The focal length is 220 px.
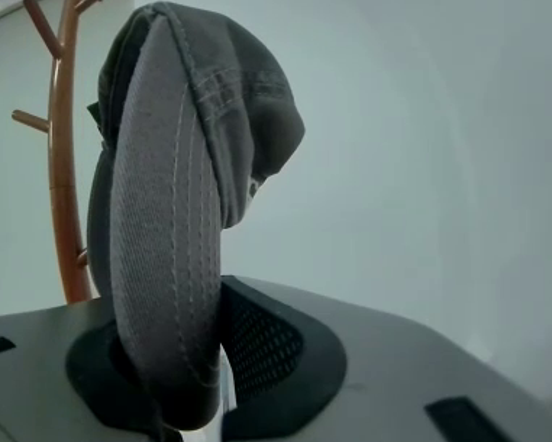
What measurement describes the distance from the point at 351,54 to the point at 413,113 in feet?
1.070

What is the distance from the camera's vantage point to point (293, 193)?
614 mm

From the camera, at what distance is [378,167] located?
2.298ft

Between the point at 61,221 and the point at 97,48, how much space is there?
94.1cm

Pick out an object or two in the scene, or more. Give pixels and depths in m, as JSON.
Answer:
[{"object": "rack", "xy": [61, 170], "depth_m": 0.168}, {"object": "brim", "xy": [168, 268], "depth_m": 0.074}]

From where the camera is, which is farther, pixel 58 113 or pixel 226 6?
pixel 226 6

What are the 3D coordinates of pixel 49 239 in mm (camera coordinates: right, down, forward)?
(-849, 135, 585)

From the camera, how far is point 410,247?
2.492 ft

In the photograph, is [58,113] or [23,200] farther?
[23,200]

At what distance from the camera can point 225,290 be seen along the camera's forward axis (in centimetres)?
10.5

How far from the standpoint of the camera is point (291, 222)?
61.8 cm

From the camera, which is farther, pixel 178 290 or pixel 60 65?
pixel 60 65

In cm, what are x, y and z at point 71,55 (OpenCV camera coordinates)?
(-26.3, -20.7, 15.0)

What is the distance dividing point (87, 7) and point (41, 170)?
2.509ft

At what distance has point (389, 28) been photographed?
2.127ft

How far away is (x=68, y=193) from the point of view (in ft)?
0.577

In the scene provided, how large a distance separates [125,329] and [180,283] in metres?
0.026

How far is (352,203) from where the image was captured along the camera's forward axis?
2.219 feet
